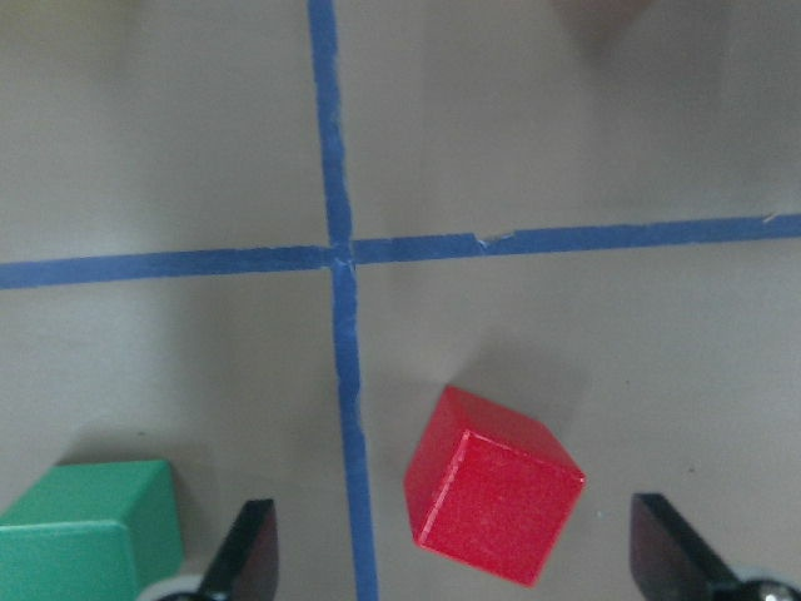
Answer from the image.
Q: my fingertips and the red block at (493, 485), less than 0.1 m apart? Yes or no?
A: Yes
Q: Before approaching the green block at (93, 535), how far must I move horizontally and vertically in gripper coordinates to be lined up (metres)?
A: Left 0.118 m and down 0.026 m
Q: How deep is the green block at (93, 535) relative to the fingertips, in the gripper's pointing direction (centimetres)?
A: 3.3 cm
